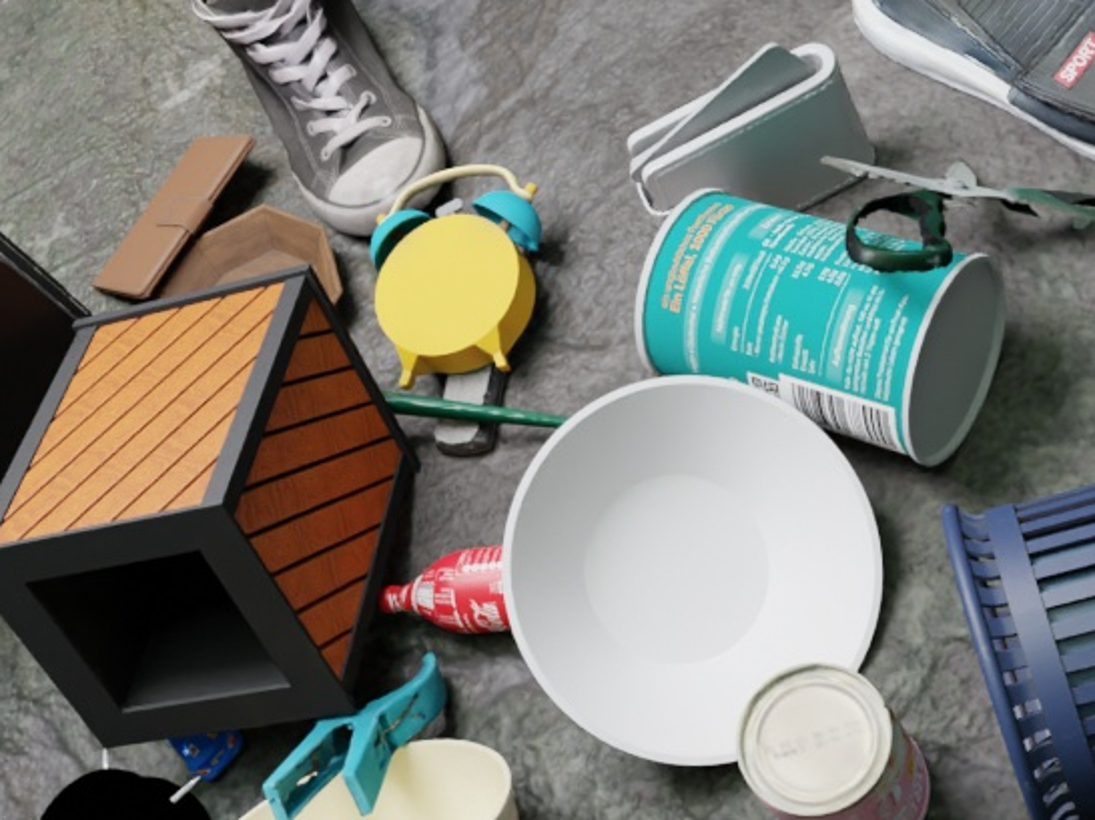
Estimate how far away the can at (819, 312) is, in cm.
87.6
